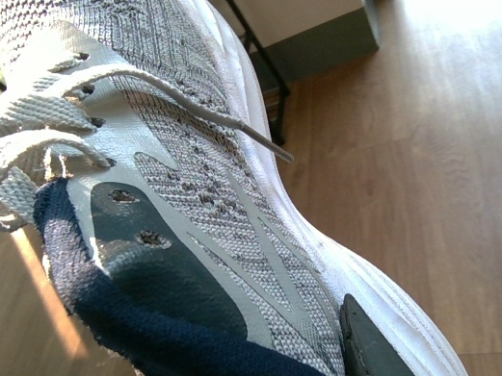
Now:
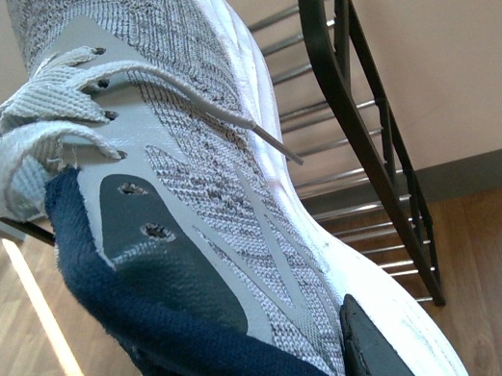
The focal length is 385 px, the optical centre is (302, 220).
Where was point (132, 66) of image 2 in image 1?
moved
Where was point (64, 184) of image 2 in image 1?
on the gripper
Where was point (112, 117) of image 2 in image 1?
moved
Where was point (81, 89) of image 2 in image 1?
moved
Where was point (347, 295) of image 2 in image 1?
on the gripper
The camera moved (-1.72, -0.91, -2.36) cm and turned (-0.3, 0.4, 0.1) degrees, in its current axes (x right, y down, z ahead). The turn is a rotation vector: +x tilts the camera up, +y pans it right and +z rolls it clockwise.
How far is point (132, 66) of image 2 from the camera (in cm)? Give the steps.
Match in image 1: it moved, so can't triangulate
Depth by eye ≈ 9.6 cm
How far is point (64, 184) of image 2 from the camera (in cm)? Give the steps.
Match in image 1: it moves with the camera, so can't triangulate
Depth by eye ≈ 6.7 cm
